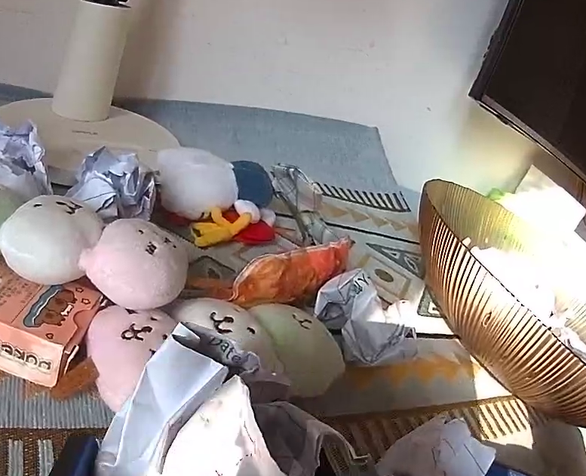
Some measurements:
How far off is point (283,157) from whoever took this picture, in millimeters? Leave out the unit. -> 471
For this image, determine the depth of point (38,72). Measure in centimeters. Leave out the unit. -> 36.7
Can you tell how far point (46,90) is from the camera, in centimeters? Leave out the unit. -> 37.9
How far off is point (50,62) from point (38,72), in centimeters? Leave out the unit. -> 1.5
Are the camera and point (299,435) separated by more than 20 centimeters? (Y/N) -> N
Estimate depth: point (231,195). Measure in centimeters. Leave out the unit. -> 29.5
